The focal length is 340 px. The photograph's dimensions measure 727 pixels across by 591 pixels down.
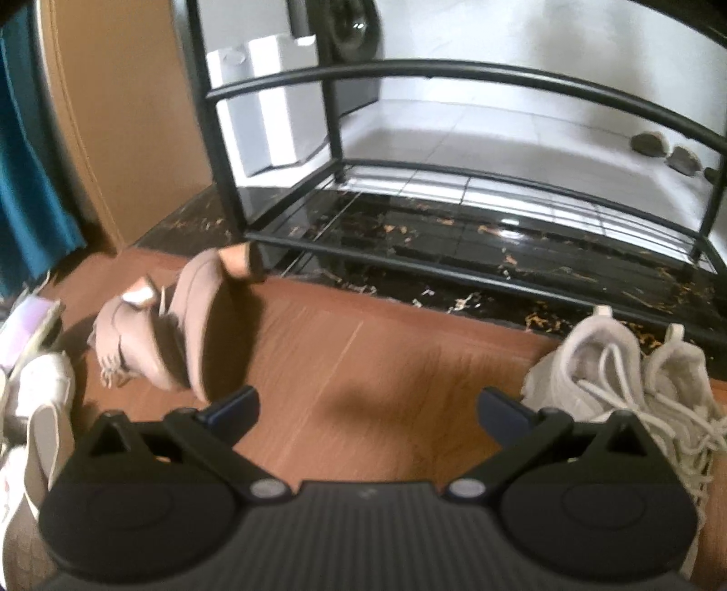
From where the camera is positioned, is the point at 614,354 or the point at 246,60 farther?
the point at 246,60

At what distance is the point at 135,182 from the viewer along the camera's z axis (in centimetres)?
54.2

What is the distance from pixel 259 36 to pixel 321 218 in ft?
2.307

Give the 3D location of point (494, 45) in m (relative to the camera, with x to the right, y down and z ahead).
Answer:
(0.564, -1.158, 1.060)

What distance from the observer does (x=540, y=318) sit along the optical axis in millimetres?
345

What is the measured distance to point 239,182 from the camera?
29.12 inches

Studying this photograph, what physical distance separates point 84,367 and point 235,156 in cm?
59.1

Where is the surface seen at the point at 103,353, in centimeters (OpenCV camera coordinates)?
(-28.7, 4.8, 28.6)

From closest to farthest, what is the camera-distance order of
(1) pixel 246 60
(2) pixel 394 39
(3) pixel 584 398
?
(3) pixel 584 398 → (1) pixel 246 60 → (2) pixel 394 39

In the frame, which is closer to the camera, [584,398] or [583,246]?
[584,398]

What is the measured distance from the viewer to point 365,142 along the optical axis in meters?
0.874

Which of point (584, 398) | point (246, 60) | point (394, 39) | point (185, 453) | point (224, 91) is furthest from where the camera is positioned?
point (394, 39)

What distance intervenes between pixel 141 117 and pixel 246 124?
9.97 inches

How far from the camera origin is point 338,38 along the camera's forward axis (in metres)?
0.995

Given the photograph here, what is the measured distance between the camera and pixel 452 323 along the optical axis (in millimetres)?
352

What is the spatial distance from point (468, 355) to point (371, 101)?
1461mm

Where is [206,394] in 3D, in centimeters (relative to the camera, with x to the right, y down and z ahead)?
(-13.4, 7.1, 25.6)

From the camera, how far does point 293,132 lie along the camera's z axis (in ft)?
2.284

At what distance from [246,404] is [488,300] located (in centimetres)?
32.0

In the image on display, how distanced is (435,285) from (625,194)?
2.081 feet

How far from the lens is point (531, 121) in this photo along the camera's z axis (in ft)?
3.525

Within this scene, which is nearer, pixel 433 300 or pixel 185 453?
pixel 185 453

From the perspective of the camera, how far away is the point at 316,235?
1.661 feet
